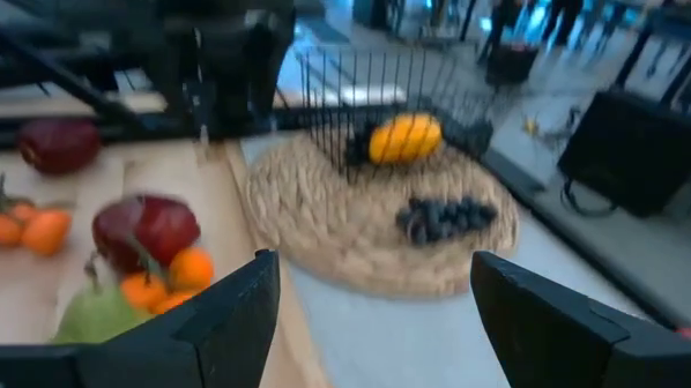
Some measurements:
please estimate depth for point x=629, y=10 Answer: 3.949 m.
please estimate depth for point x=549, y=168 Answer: 2.491 m.
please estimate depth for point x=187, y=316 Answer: 0.066 m.
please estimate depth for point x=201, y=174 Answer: 0.509 m.
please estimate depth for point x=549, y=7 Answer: 4.261 m.
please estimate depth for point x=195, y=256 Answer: 0.345 m.
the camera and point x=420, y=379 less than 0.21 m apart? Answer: No.
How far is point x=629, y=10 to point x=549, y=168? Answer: 2.808 m.
